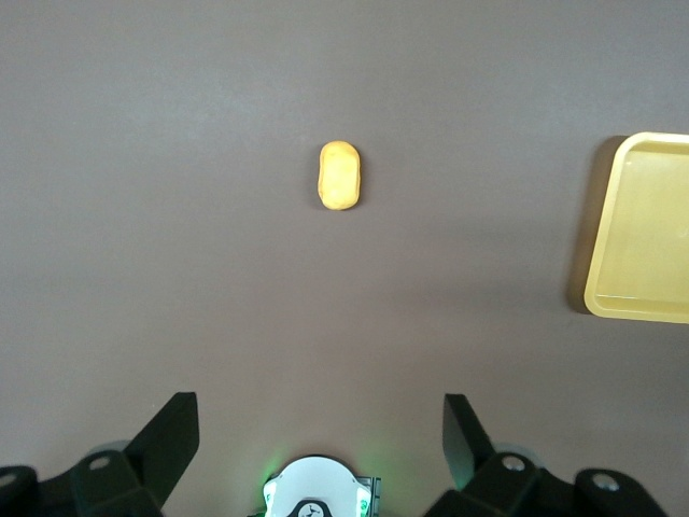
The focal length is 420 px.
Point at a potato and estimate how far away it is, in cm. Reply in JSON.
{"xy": [341, 175], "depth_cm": 55.7}
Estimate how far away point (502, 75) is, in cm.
55.7
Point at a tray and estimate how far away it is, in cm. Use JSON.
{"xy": [634, 312], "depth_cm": 60.6}
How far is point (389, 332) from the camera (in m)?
0.649
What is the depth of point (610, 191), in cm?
56.9
